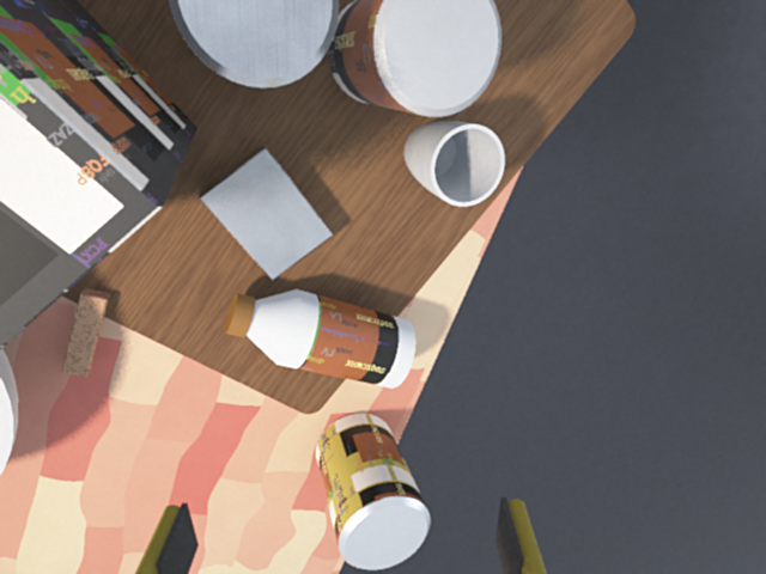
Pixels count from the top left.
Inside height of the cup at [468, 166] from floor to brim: 62 mm
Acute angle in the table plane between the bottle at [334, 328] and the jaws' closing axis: 25 deg
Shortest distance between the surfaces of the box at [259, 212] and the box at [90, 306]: 97 mm
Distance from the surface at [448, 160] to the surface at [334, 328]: 155 mm
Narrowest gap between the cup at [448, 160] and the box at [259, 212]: 73 mm
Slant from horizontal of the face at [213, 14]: 0 deg
